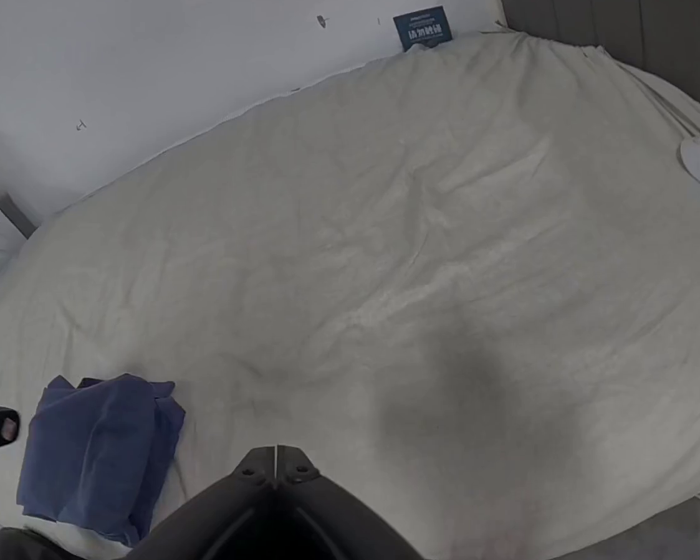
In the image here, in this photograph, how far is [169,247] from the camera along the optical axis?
0.527m

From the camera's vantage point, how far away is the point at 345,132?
24.06 inches

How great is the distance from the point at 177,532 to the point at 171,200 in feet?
2.403

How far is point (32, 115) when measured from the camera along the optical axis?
0.922m

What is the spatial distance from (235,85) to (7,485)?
125.0 cm

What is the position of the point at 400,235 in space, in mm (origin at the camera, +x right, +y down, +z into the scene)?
(56, -49, 388)

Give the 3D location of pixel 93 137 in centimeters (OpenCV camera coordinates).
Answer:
(-96.9, -59.1, 106.5)

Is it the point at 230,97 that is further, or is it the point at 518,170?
the point at 230,97

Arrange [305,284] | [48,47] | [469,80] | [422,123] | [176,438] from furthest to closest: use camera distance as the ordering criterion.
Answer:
[48,47] → [469,80] → [422,123] → [305,284] → [176,438]

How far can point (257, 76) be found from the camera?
1042mm

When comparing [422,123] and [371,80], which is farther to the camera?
[371,80]

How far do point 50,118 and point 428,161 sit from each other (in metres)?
1.443

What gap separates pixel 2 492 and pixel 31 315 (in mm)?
429

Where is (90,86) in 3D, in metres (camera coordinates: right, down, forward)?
(-0.903, -0.744, 0.929)

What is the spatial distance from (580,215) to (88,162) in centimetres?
158.4

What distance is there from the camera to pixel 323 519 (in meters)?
0.068

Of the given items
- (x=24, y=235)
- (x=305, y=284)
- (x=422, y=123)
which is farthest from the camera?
(x=24, y=235)

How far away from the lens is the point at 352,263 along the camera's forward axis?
1.252ft

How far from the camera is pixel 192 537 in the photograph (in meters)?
0.055

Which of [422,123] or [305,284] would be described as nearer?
[305,284]

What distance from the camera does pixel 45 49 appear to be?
769mm

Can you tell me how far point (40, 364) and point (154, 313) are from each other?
10.97 inches

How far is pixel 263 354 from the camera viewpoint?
33.3 cm
